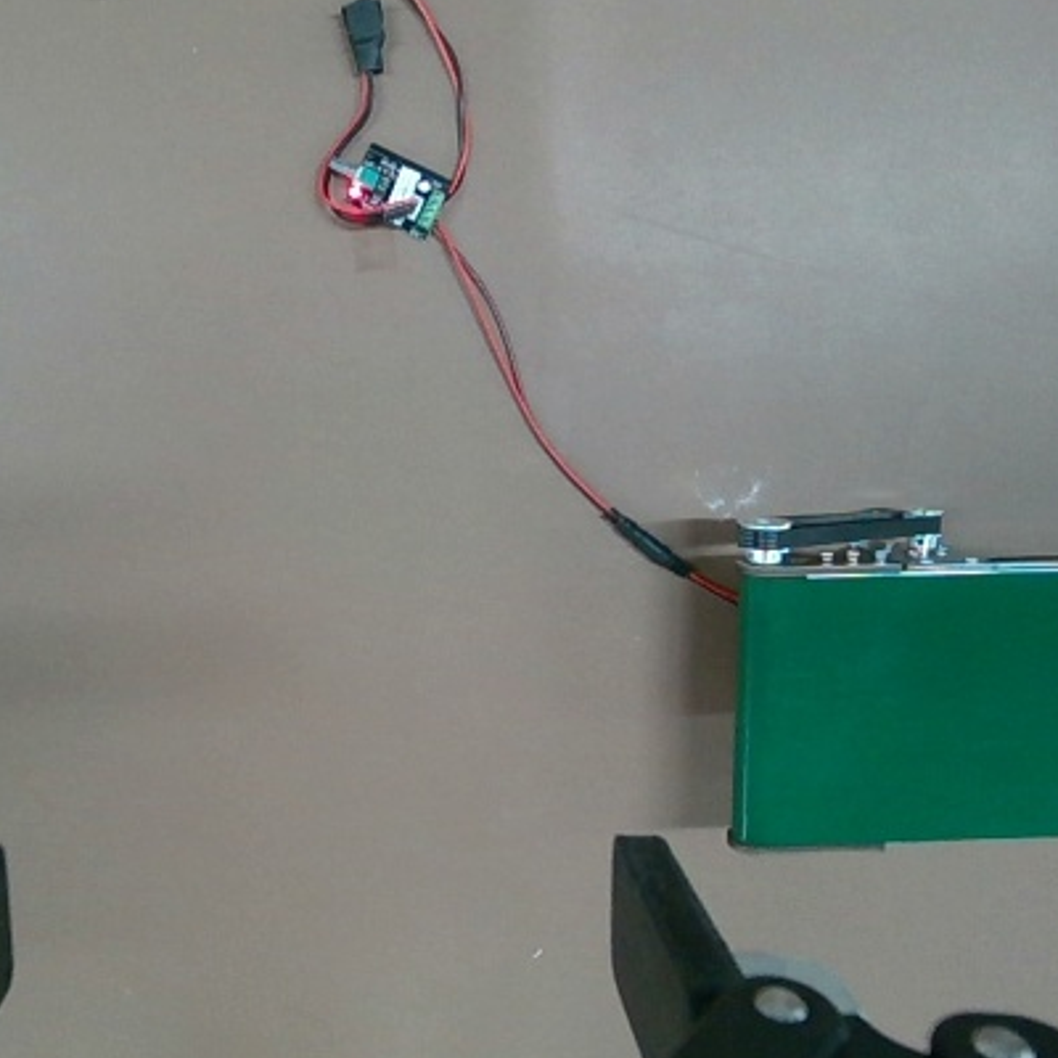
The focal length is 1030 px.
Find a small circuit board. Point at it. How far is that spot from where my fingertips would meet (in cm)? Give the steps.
Where the fingertips would meet: pixel (316, 864), depth ≈ 16.4 cm
Small circuit board: pixel (392, 181), depth ≈ 55.5 cm
Forward = object depth - fingertip depth = 55.5 - 16.4 = 39.1 cm
Right of the fingertips ≈ 1.7 cm
Down from the fingertips ≈ -22.2 cm
Total distance = √(forward² + right² + down²) = √(39.1² + 1.7² + (-22.2)²) = 45.0 cm
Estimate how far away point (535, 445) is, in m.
0.59
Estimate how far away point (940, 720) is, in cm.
53.9
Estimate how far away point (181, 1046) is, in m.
0.63
